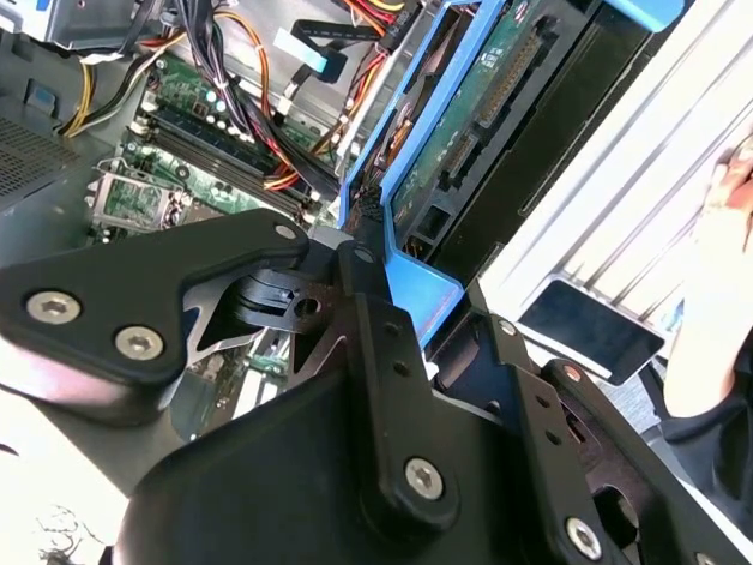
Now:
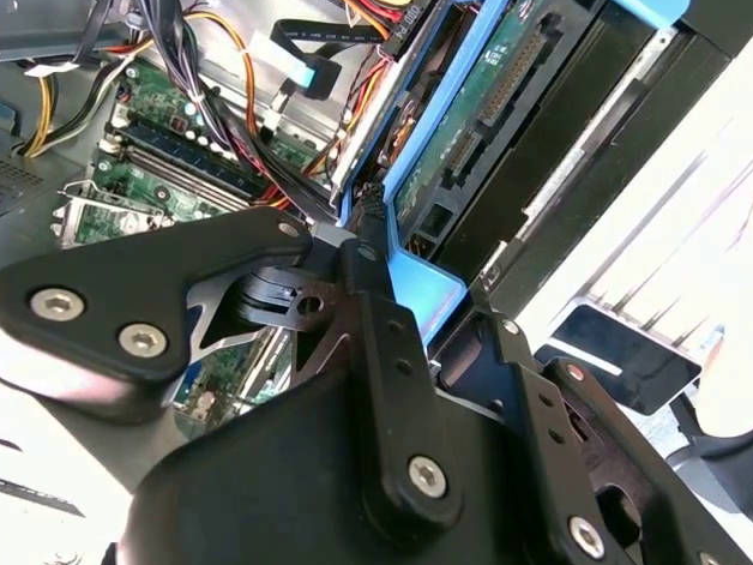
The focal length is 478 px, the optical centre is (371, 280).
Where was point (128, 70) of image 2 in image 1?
[158, 61]
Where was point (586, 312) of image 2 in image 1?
[560, 287]
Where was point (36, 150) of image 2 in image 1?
[74, 130]
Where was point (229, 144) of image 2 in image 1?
[247, 126]
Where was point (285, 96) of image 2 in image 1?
[296, 86]
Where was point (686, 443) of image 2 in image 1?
[655, 421]
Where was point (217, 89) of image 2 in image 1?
[238, 78]
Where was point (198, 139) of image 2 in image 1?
[217, 123]
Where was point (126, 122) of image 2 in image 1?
[155, 107]
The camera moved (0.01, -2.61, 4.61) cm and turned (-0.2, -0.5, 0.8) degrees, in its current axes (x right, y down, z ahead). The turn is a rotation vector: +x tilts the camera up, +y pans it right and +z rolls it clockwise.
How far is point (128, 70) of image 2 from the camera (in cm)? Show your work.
In image 1: (158, 61)
Lens distortion: small
Without the rotation = (158, 61) rotated by (0.2, 0.5, -0.8) degrees = (160, 63)
Disparity in x = 160 - 128 = 32 px
Pixels from centre = 160 - 371 = -211 px
Depth = (focal length · move right - pixels from centre · move ahead) / disparity = (478 · 0.01 - (-211) · 4.61) / 32 = (4.78 - (-972.71)) / 32 = 977.49 / 32 = 30.5 cm
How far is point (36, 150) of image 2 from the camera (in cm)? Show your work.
In image 1: (74, 130)
Lens distortion: small
Without the rotation = (74, 130) rotated by (0.2, 0.5, -0.8) degrees = (77, 133)
Disparity in x = 77 - 36 = 41 px
Pixels from centre = 77 - 371 = -294 px
Depth = (focal length · move right - pixels from centre · move ahead) / disparity = (478 · 0.01 - (-294) · 4.61) / 41 = (4.78 - (-1355.34)) / 41 = 1360.12 / 41 = 33.2 cm
